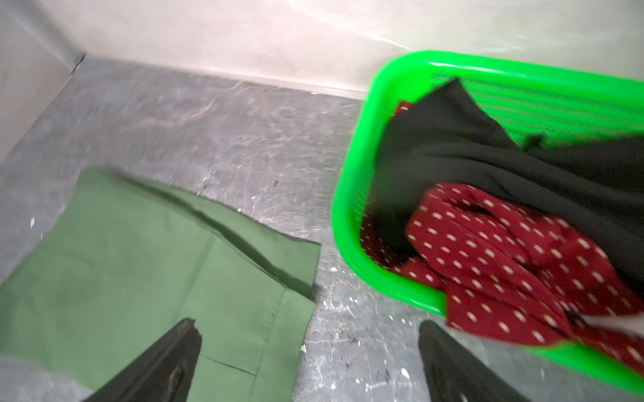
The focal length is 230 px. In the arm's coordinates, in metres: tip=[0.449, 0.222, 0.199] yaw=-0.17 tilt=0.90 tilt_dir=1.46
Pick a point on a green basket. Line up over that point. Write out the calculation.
Green basket: at (575, 106)
Where the gripper would land: (324, 318)
Gap right in the picture ≈ 0.279 m
Gap up in the picture ≈ 0.197 m
Picture right, in the arm's axes = (cos(yaw), sin(yaw)) = (cos(-0.17), sin(-0.17)) = (0.986, -0.169)
Picture up, in the arm's axes = (-sin(yaw), cos(yaw)) = (0.169, 0.986)
Move = gap right × picture right + gap up × picture up = 0.279 × (0.986, -0.169) + 0.197 × (0.169, 0.986) = (0.308, 0.147) m
New position = tip + move = (0.449, 0.222) + (0.308, 0.147) = (0.757, 0.369) m
Distance to move = √(0.308² + 0.147²) = 0.341 m
Lined up to begin with (within 0.02 m)? 0.341 ≥ 0.02, so no
